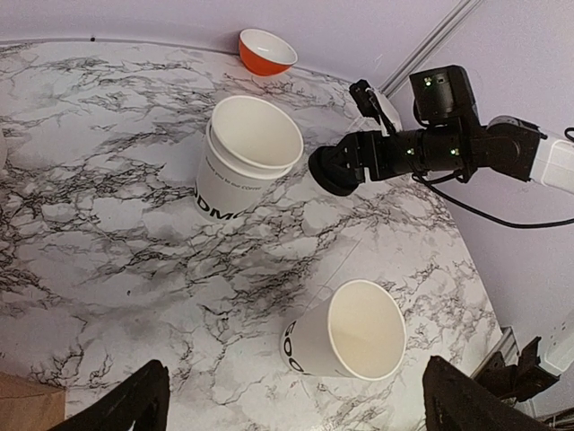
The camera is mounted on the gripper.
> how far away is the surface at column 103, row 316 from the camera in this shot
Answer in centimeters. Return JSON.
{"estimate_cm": 23.1}
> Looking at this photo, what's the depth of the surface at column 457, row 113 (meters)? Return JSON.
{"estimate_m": 0.285}
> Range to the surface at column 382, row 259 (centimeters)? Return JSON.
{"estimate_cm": 44.6}
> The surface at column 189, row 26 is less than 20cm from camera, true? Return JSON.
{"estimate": false}
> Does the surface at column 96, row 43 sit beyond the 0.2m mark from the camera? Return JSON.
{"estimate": true}
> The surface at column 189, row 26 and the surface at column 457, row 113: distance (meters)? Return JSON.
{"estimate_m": 0.481}
